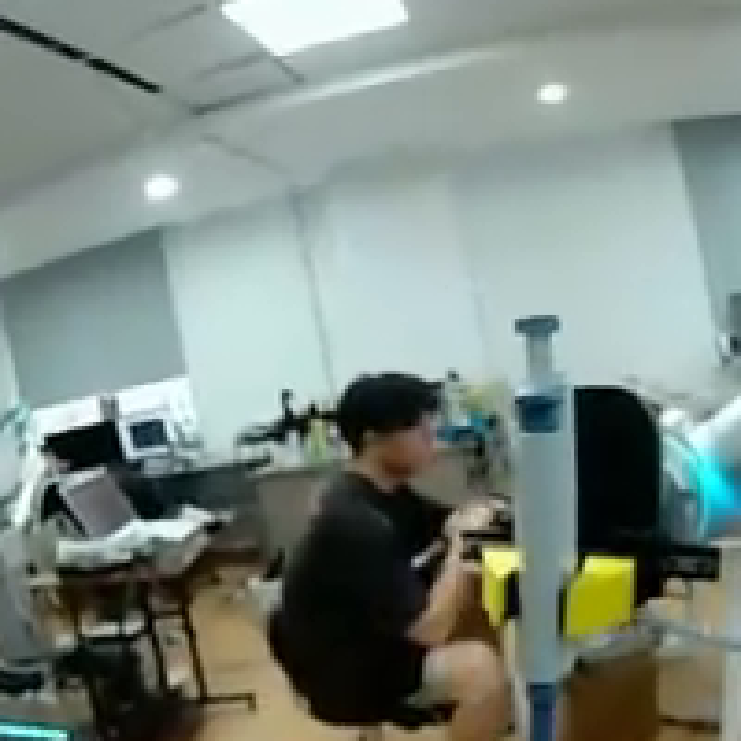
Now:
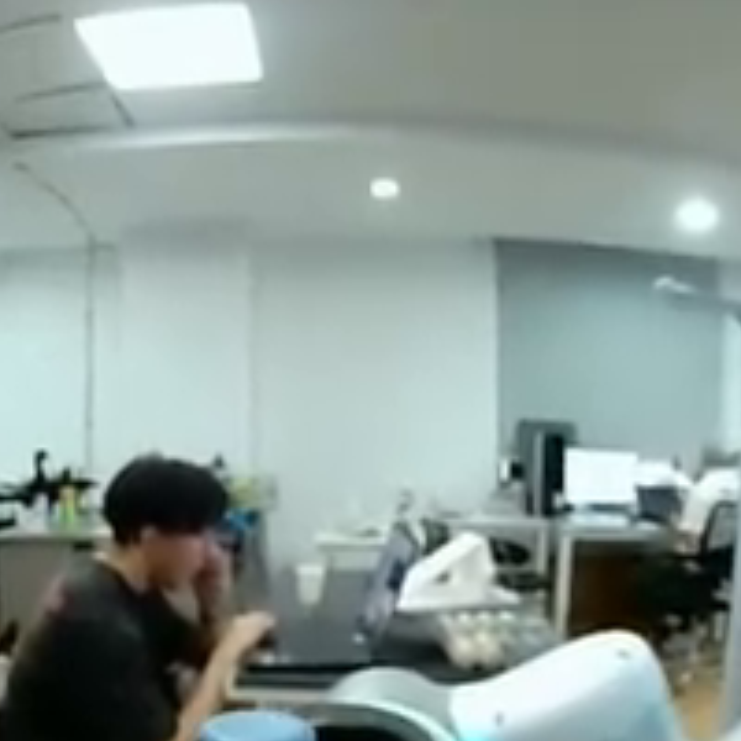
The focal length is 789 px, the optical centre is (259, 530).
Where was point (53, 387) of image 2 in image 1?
[285, 329]
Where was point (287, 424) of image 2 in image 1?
[511, 330]
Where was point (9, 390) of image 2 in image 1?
[243, 340]
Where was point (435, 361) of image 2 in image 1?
[639, 249]
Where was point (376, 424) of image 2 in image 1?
[594, 318]
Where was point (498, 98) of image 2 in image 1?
out of view
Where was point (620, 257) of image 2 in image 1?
out of view
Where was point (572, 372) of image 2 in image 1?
out of view
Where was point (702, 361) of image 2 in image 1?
out of view
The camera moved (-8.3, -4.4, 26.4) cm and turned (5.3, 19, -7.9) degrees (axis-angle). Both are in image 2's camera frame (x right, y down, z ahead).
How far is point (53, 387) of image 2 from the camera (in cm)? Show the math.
Same point in image 1: (285, 329)
Lens distortion: too large to triangulate
Depth by eye ≈ 505.8 cm
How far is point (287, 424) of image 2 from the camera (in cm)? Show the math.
Same point in image 1: (511, 330)
Lens distortion: too large to triangulate
Depth by eye ≈ 494.8 cm
